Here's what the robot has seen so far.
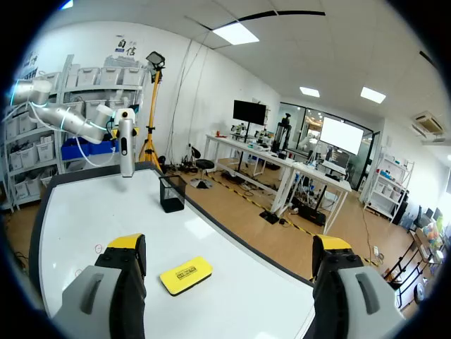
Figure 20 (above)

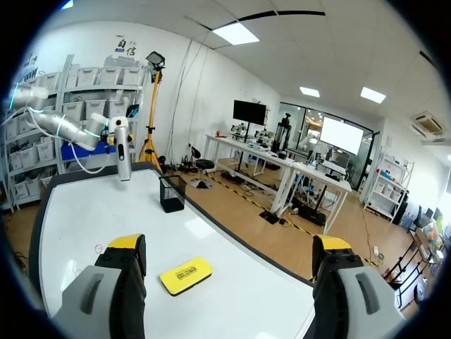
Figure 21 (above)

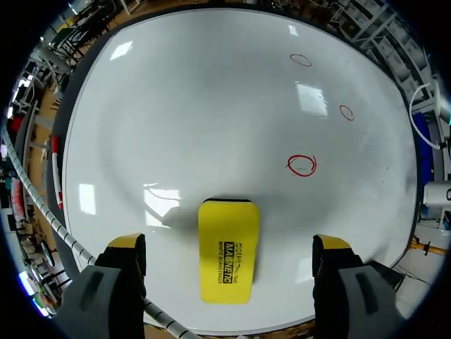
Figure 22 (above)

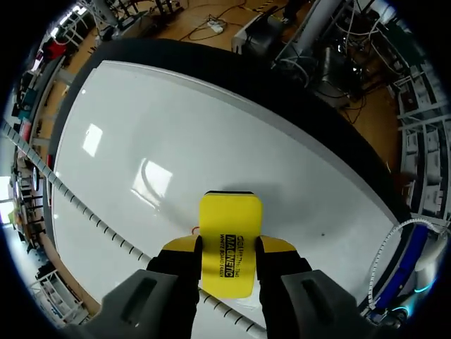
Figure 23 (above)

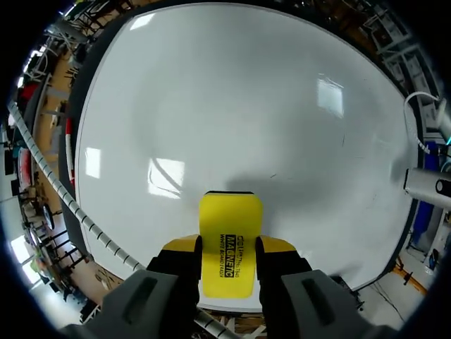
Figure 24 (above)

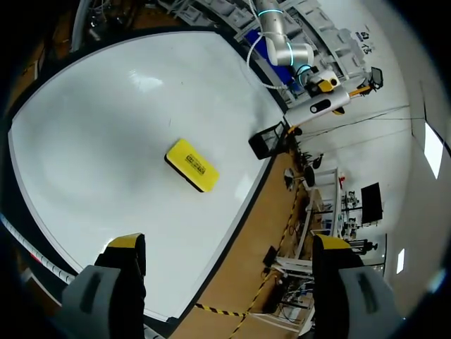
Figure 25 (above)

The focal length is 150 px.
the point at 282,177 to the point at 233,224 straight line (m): 1.92
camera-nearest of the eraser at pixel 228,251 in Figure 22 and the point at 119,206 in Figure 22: eraser at pixel 228,251 in Figure 22
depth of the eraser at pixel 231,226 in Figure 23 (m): 0.10
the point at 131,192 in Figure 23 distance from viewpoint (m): 0.16
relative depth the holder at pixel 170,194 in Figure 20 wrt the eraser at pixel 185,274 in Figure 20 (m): 0.19
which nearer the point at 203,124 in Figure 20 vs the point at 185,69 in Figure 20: point at 185,69 in Figure 20
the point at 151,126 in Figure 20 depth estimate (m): 1.71
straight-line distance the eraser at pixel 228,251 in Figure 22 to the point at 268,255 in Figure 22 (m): 0.06
